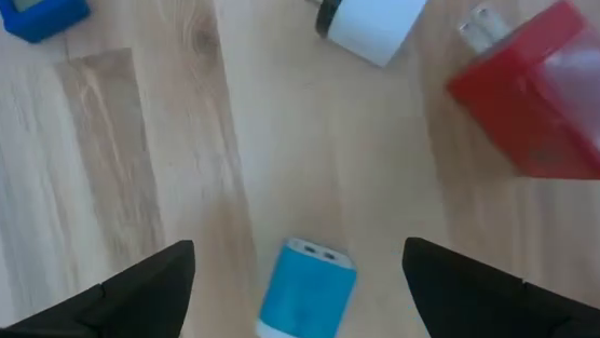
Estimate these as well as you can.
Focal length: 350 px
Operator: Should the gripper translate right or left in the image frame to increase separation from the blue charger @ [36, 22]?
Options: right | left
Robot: right
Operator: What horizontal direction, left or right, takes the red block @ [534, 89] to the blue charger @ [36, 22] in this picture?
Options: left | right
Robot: left
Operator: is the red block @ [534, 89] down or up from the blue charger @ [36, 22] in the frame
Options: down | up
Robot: down
